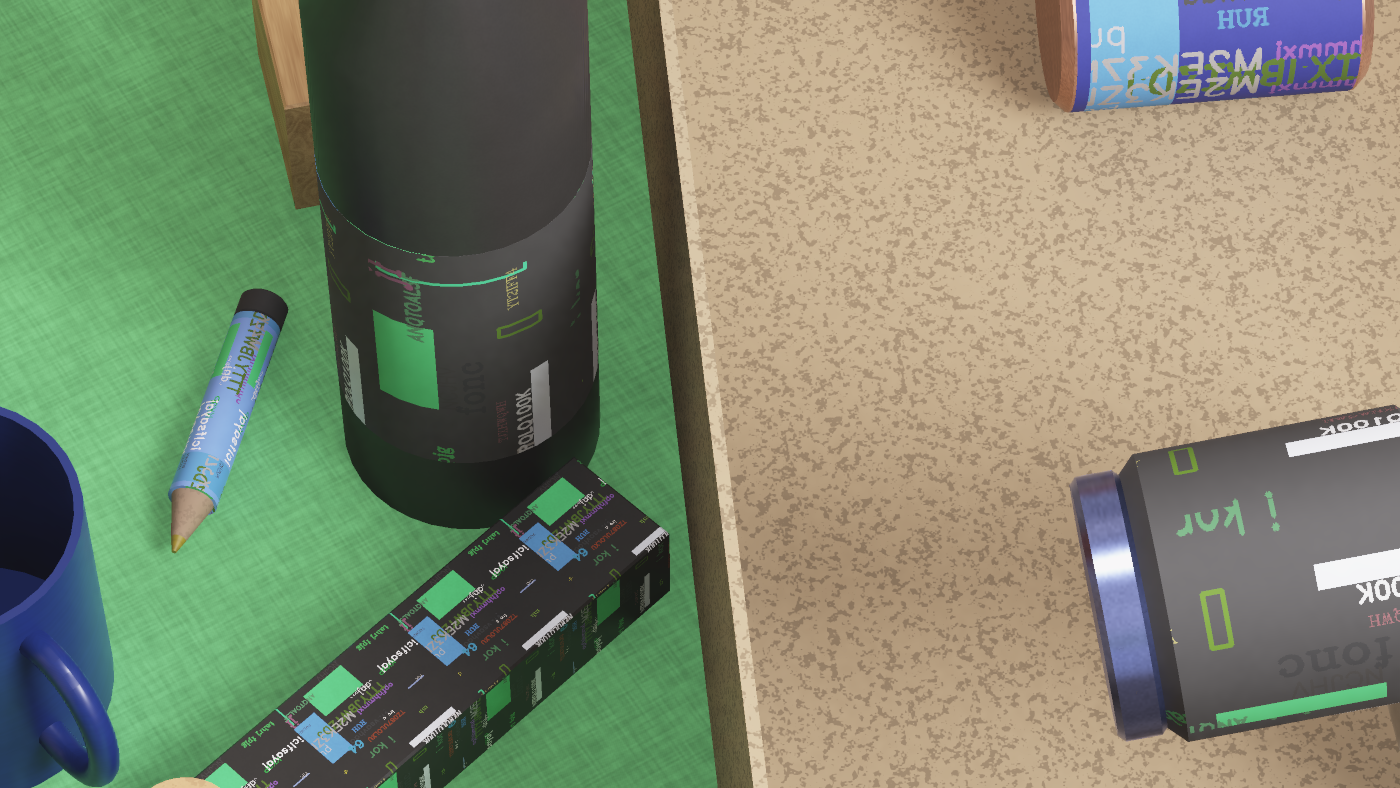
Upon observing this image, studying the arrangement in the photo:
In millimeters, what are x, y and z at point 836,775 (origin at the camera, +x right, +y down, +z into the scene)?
(44, 124, 1616)

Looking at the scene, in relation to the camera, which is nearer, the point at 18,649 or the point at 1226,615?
the point at 1226,615

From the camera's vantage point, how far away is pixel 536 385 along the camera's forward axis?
161.8 cm

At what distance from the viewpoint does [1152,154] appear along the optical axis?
69.35 inches

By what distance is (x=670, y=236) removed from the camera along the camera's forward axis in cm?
163.2

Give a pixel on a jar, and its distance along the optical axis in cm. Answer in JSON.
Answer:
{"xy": [1248, 576], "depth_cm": 142.5}

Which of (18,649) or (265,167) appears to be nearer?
(18,649)

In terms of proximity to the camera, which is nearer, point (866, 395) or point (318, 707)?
point (318, 707)

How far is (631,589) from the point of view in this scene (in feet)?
5.36

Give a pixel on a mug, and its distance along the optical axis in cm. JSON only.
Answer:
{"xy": [52, 622], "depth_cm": 155.7}

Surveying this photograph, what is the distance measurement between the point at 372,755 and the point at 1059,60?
1.179 ft

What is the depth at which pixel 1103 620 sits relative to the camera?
4.694 ft

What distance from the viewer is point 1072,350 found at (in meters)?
1.71

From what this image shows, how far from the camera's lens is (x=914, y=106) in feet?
5.82

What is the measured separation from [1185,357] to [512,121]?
315 millimetres

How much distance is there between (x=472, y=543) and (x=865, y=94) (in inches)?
10.01

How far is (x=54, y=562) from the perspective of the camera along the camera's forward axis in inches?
64.68

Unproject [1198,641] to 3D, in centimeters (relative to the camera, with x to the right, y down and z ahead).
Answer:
(14.3, 7.1, 142.7)

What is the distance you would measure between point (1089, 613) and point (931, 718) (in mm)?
67
